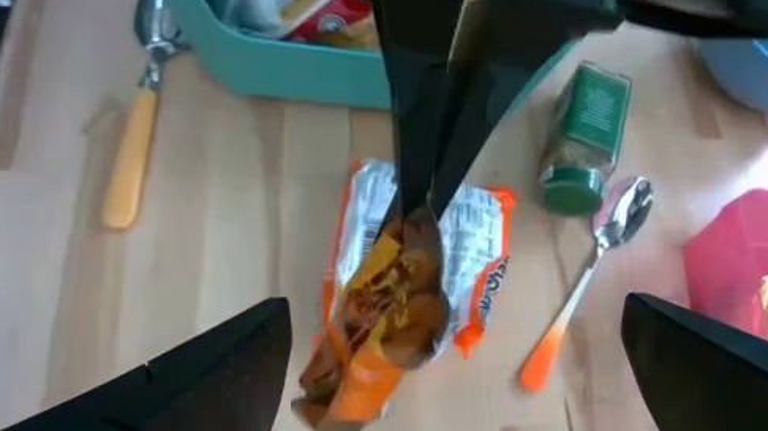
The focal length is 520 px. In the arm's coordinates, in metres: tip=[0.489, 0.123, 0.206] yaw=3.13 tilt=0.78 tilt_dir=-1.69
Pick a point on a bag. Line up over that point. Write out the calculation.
Bag: at (380, 311)
Going straight down, the gripper lands at: (401, 410)
Error right in the picture ≈ -0.019 m
Error up in the picture ≈ 0.014 m
Picture right, in the arm's axes = (cos(yaw), sin(yaw)) = (cos(3.13), sin(3.13)) = (-1.000, 0.012)
Picture up, in the arm's axes = (-sin(yaw), cos(yaw)) = (-0.012, -1.000)
Move = error right × picture right + error up × picture up = -0.019 × (-1.000, 0.012) + 0.014 × (-0.012, -1.000) = (0.019, -0.014) m
Goal = tip + move = (0.489, 0.123) + (0.019, -0.014) = (0.508, 0.109) m
Distance to move = √(0.019² + (-0.014)²) = 0.024 m
Lined up already (within 0.02 m)? 0.024 ≥ 0.02, so no
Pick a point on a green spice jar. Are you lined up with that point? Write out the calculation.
Green spice jar: at (582, 131)
Going straight down, the gripper lands at: (401, 410)
Error right in the picture ≈ 0.115 m
Error up in the picture ≈ 0.177 m
Picture right, in the arm's axes = (cos(yaw), sin(yaw)) = (cos(3.13), sin(3.13)) = (-1.000, 0.012)
Picture up, in the arm's axes = (-sin(yaw), cos(yaw)) = (-0.012, -1.000)
Move = error right × picture right + error up × picture up = 0.115 × (-1.000, 0.012) + 0.177 × (-0.012, -1.000) = (-0.117, -0.176) m
Goal = tip + move = (0.489, 0.123) + (-0.117, -0.176) = (0.372, -0.053) m
Distance to move = √((-0.117)² + (-0.176)²) = 0.211 m
Lined up (within 0.02 m)? 0.211 ≥ 0.02, so no
